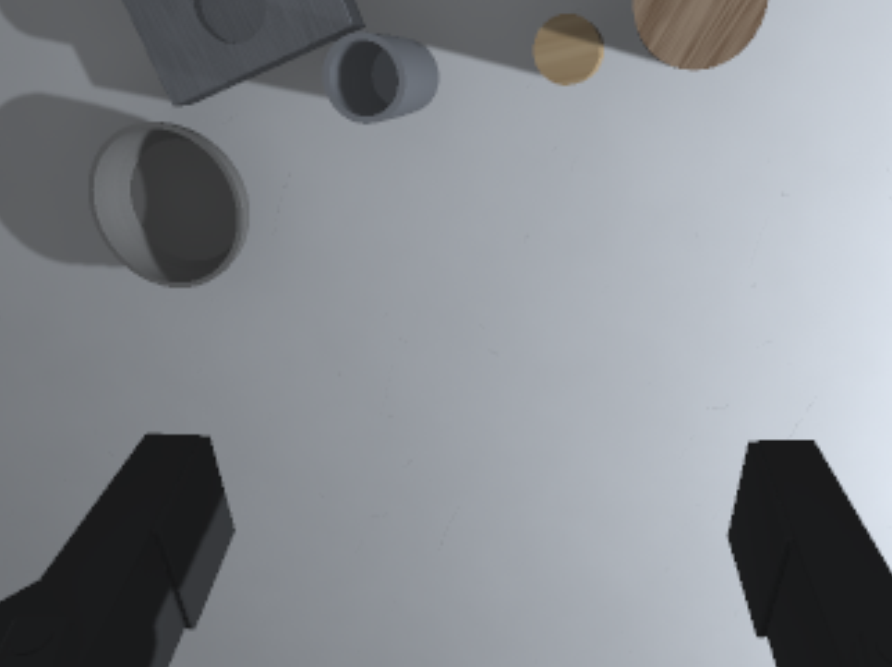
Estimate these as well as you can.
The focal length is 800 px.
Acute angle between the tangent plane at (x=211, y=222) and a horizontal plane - 0 deg
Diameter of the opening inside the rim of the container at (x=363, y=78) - 3 centimeters
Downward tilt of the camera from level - 67 deg
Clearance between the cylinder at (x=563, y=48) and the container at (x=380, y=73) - 5 centimeters
